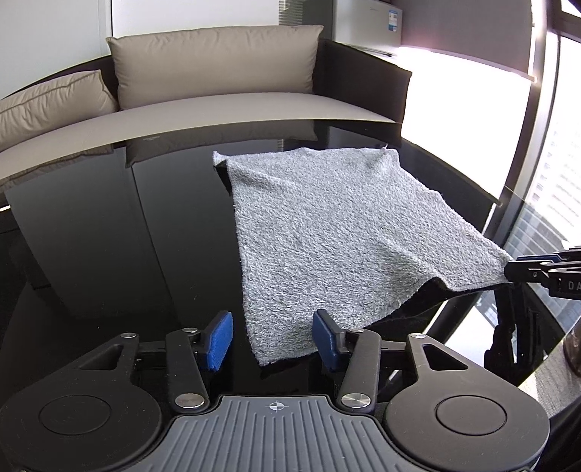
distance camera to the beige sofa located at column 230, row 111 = 78.9 centimeters
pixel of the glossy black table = column 116, row 251
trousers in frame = No
